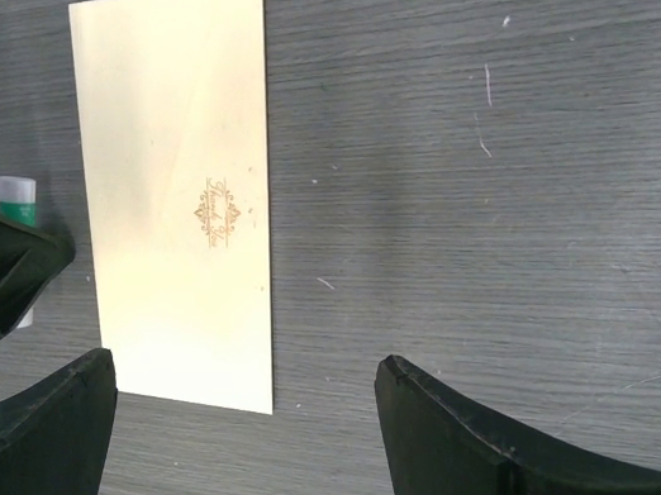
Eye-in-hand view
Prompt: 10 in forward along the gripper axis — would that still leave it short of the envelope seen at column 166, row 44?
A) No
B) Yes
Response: A

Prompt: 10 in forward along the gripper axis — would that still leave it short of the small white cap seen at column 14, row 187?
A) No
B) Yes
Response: A

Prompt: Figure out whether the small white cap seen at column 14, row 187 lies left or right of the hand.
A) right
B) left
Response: B

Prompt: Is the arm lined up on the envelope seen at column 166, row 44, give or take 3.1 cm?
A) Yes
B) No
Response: B

